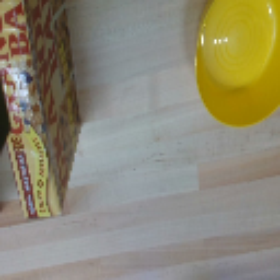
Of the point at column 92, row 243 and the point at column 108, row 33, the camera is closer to the point at column 108, row 33.
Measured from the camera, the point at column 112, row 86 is 35.8cm away.
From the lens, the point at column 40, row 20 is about 23.8cm away.
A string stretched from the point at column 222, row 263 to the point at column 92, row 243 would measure 22.3cm.
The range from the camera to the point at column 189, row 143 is 38.9cm.
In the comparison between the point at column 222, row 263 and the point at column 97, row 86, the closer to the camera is the point at column 97, row 86.
